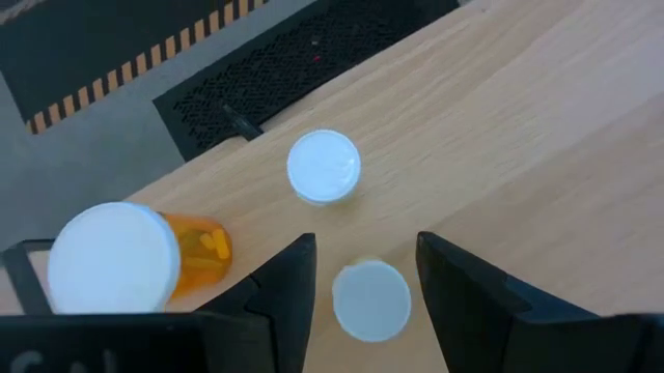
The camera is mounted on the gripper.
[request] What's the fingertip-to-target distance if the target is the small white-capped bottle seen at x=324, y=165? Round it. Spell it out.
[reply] Three centimetres
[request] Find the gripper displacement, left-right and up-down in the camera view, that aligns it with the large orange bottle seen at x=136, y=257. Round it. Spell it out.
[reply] Left: eight centimetres and down: one centimetre
